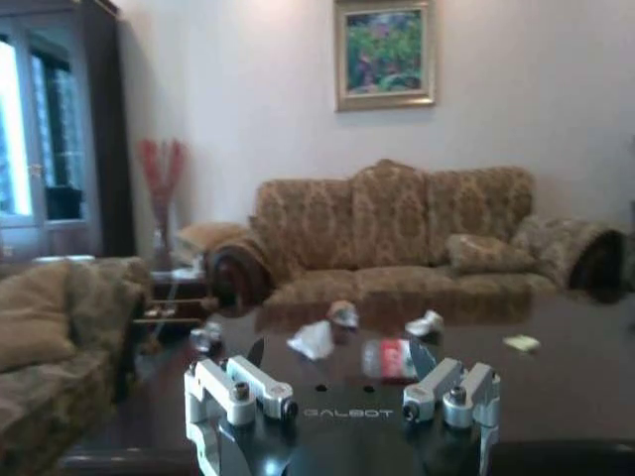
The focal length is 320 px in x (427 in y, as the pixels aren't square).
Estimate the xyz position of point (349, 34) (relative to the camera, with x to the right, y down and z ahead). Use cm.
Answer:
(22.2, -122.8, 255.5)

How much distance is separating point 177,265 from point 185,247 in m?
0.17

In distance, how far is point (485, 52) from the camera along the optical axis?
2.52 metres

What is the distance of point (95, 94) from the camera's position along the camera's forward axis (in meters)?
2.40

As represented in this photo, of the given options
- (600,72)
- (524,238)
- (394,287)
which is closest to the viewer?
(394,287)

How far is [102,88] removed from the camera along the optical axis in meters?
2.47

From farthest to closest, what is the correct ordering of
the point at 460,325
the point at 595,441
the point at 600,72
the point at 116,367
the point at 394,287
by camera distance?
the point at 600,72 > the point at 394,287 > the point at 116,367 > the point at 460,325 > the point at 595,441

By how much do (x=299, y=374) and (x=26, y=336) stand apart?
3.323 ft

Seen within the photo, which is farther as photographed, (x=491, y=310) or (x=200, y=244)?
(x=200, y=244)

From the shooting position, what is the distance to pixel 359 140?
8.625 feet

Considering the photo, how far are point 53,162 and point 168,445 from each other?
2623mm

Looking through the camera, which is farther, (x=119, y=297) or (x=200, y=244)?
(x=200, y=244)

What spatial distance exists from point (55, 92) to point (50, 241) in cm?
83.8

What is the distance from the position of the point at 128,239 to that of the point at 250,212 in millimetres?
1039

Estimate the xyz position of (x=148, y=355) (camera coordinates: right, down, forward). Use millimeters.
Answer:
(-812, 403, 1504)

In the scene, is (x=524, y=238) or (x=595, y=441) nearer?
(x=595, y=441)

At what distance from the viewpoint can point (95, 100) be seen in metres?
2.40

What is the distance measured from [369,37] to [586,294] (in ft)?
6.51

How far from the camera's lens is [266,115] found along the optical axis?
266.2 centimetres

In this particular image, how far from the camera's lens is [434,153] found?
259.0 cm

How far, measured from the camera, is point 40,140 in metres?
2.40

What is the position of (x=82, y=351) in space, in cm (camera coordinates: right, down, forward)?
(-88.6, 30.9, 118.9)

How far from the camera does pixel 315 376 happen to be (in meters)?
0.80
